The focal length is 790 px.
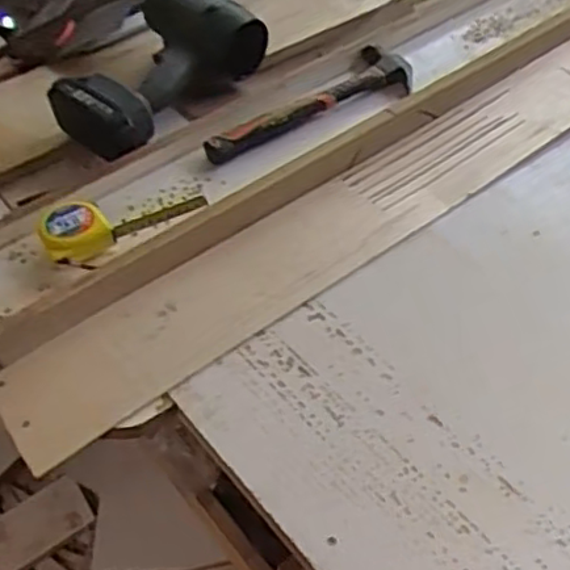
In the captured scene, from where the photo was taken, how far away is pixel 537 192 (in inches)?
32.94

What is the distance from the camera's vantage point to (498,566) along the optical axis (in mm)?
570

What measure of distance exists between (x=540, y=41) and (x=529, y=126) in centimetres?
18.1

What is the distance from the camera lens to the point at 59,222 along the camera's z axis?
786mm

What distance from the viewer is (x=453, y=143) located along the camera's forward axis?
899 mm

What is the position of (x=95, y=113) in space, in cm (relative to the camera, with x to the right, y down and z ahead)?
(-20.4, -18.4, 86.3)

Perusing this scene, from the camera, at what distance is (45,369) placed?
2.393ft

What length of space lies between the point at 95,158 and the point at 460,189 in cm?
41.1

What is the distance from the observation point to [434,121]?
3.007 ft

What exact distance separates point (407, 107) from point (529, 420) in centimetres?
42.1

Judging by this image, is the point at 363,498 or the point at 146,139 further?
the point at 146,139

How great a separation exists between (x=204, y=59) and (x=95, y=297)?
37.1 cm

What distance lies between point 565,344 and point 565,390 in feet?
0.154

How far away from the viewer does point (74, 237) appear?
0.780 m

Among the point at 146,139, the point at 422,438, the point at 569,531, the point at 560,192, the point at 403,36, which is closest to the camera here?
the point at 569,531

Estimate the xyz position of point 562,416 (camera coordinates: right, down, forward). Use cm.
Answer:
(23.1, 11.0, 64.8)

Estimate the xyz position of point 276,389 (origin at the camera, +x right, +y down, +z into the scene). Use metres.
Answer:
(-0.007, 0.092, 0.695)

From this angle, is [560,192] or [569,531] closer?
[569,531]

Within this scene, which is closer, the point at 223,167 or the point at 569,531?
the point at 569,531

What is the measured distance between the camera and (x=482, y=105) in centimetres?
93.5

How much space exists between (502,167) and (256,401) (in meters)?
0.398

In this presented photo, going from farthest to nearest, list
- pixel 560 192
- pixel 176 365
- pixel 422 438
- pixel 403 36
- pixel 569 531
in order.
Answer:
pixel 403 36 → pixel 560 192 → pixel 176 365 → pixel 422 438 → pixel 569 531

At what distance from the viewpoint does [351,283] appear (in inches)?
30.62
